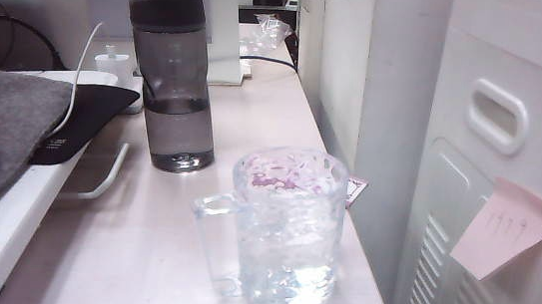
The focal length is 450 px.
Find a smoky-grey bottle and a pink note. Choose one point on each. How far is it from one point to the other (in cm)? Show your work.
Smoky-grey bottle: at (167, 6), depth ≈ 41.8 cm
Pink note: at (515, 220), depth ≈ 33.5 cm
Gap across the image ≈ 34.0 cm
Depth gap = 41.8 - 33.5 = 8.3 cm
Distance = √(gap across the image² + depth gap²) = √(34.0² + 8.3²) = 35.0 cm
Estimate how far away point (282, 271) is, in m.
0.31
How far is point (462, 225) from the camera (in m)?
0.43
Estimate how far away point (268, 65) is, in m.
0.90
